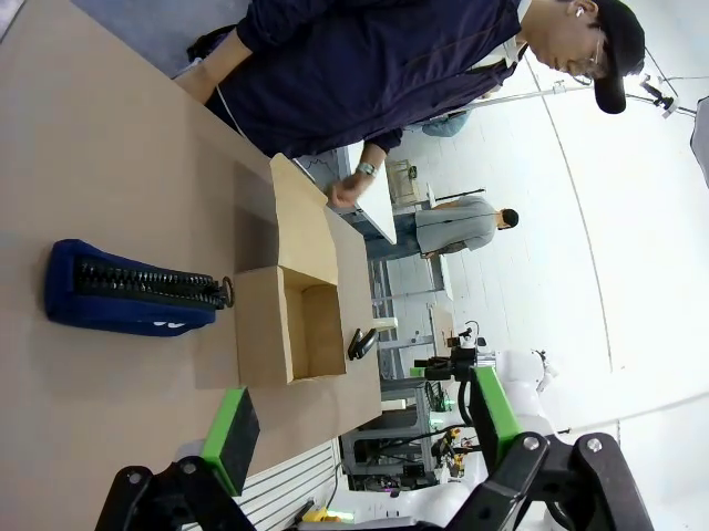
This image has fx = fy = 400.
Range to the spot at pixel [294, 47]? About 25.5 inches.
Distance of the spot at pixel [294, 47] relative to the spot at pixel [597, 62]? About 23.7 inches.
Do you think the spot at pixel [526, 160] or the spot at pixel [119, 341] is closer to the camera? The spot at pixel [119, 341].
Compare the spot at pixel [81, 193] with the spot at pixel [617, 249]: which one is closer to the camera? The spot at pixel [81, 193].
Give me the range from the camera to the spot at pixel [597, 62]. About 24.8 inches.
From this vantage point, how far off is the spot at pixel [472, 168]? About 178.4 inches.
